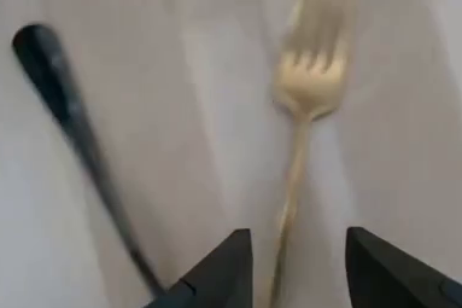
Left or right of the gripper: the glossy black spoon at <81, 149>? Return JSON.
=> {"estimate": "left"}
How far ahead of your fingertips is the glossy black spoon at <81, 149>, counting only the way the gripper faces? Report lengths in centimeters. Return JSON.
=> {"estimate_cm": 3.6}
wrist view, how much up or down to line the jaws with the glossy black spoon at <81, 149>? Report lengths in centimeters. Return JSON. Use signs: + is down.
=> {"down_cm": -2.0}
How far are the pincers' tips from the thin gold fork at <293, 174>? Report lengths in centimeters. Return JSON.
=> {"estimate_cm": 3.2}
